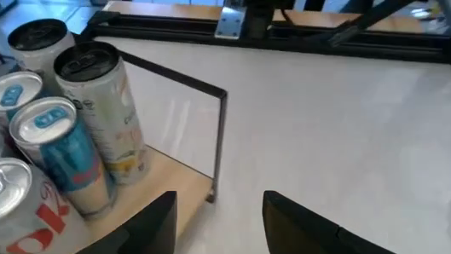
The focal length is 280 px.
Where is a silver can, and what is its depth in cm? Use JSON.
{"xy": [89, 66], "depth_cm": 22.1}
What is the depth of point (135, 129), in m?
0.279
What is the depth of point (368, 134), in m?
0.419
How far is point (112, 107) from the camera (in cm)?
23.6
